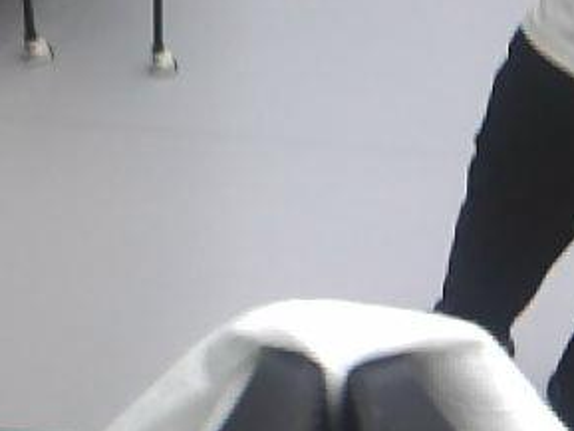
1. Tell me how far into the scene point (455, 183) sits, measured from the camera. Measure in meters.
2.421 m
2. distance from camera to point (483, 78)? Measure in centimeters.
286.1 cm
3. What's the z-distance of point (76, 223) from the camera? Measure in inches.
87.6 in
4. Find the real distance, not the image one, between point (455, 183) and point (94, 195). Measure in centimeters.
87.6 cm
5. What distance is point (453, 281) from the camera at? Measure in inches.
67.0 in
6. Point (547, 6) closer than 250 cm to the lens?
yes
